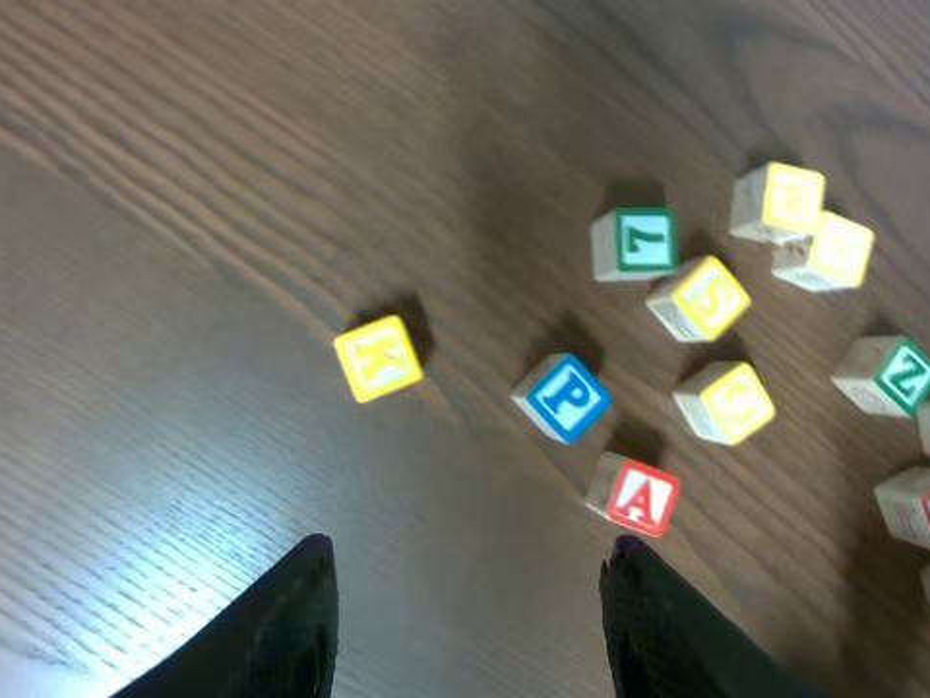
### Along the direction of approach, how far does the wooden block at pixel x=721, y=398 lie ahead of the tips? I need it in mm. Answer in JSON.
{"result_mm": 186}

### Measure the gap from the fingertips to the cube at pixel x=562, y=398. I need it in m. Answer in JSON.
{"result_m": 0.195}

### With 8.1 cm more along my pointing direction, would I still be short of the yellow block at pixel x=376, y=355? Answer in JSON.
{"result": true}

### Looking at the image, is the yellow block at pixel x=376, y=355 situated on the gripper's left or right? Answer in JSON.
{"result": "left"}

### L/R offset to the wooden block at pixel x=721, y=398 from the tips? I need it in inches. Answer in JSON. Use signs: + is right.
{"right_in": 4.8}

